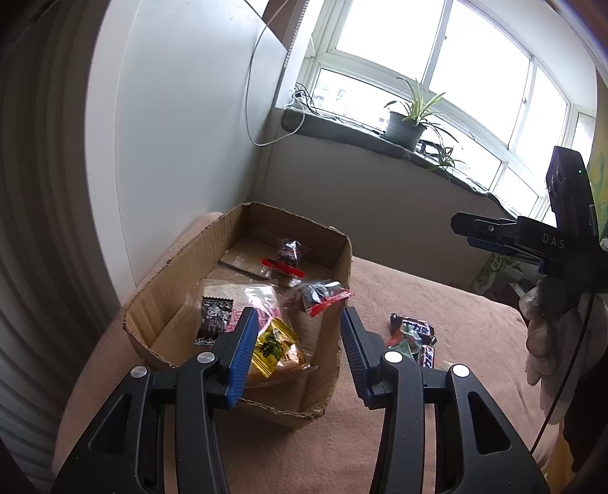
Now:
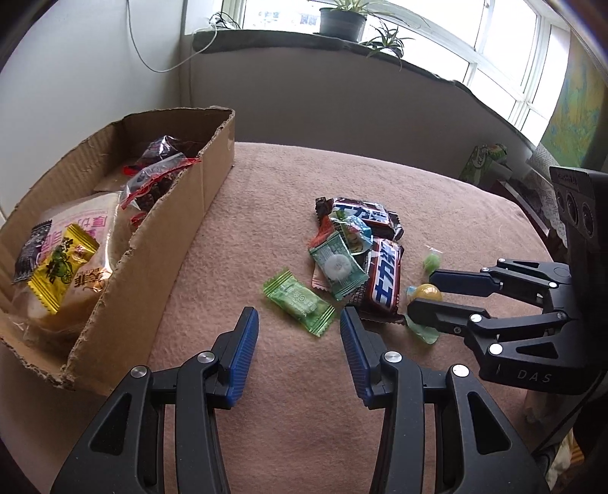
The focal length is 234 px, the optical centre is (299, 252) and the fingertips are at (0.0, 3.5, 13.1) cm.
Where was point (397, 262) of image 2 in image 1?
[433, 359]
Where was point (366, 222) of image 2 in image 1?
[419, 334]
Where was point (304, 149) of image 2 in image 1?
[377, 265]
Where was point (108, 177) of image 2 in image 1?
[231, 251]
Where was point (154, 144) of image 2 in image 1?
[289, 248]
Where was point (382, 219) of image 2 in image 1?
[427, 332]
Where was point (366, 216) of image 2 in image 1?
[419, 330]
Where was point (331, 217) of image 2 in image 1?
[401, 329]
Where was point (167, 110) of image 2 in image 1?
[292, 215]
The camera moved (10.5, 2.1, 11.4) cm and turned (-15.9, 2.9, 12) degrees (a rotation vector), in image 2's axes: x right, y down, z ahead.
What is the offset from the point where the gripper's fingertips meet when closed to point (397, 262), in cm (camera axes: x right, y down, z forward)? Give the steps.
In image 1: (433, 359)
Lens distortion: too large to triangulate
Depth: about 16.1 cm
Right of the camera: about 7.2 cm
Down from the camera: about 0.7 cm
From the fingertips = (right, down, depth) - fingertips = (7.2, 0.7, 16.1) - (0.0, 3.5, 13.1) = (7.2, -2.8, 3.0) cm
Between the fingers? no
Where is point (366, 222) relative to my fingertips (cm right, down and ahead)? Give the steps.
In image 1: (419, 334)
Lens distortion: too large to triangulate
Depth: about 18.5 cm
Right of the camera = (x - centre x) * depth / focal length = (366 - 299) * 18.5 / 234 = 5.3 cm
Down from the camera = (y - centre y) * depth / focal length = (222 - 252) * 18.5 / 234 = -2.4 cm
From the fingertips = (right, down, depth) - fingertips = (5.3, -2.4, 18.5) - (0.0, 3.5, 13.1) = (5.3, -5.9, 5.4) cm
Between the fingers? no
